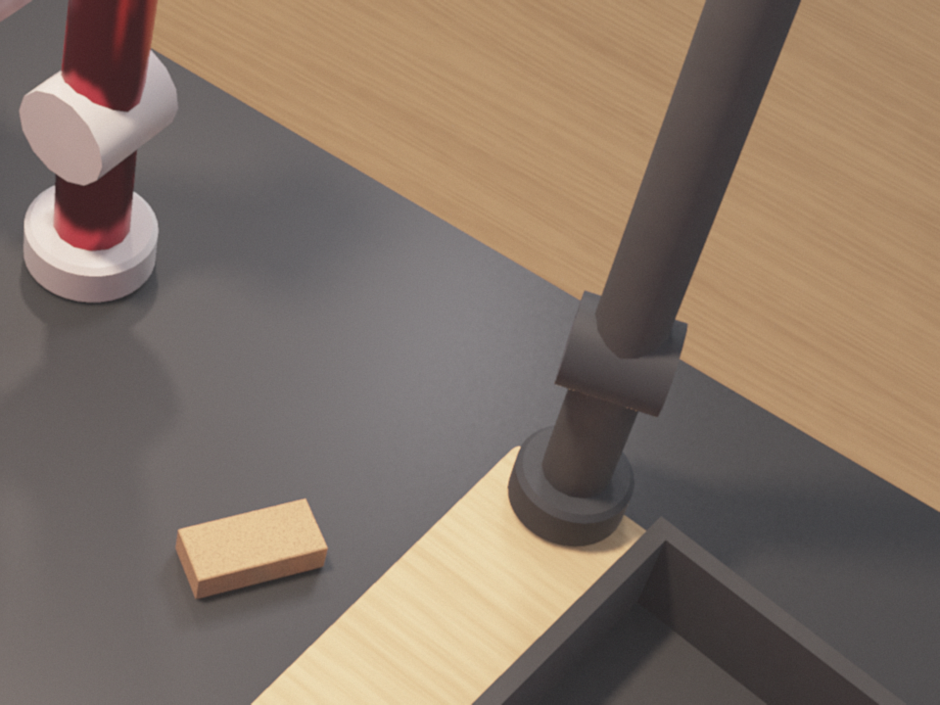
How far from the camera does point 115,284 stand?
139.0cm

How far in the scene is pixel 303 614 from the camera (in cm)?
127.5

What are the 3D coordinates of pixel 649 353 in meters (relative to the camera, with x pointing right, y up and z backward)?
(0.107, -0.001, -1.222)

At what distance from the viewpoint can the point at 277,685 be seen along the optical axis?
4.064 ft

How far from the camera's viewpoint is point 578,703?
1267 millimetres

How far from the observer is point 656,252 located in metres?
1.160

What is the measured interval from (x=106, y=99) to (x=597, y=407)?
36.2 centimetres

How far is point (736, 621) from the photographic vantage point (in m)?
1.267

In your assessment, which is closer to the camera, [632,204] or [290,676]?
[290,676]

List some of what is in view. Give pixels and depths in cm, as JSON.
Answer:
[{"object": "box", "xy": [251, 548], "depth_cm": 127.2}]

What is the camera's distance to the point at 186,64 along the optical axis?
2859 mm

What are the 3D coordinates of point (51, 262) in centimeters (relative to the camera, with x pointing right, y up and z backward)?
(-28.2, 6.0, -137.6)

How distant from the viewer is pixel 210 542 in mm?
1269

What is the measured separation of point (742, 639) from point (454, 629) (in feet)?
0.591

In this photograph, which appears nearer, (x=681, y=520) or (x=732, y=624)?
(x=732, y=624)

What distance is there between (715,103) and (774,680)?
0.392 meters

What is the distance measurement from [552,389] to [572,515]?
13.6cm

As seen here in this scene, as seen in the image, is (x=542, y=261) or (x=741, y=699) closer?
(x=741, y=699)
